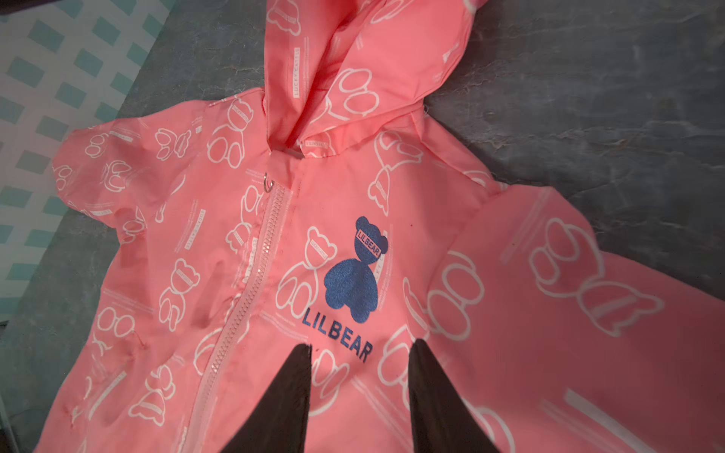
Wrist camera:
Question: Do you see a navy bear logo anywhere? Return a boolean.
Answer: true

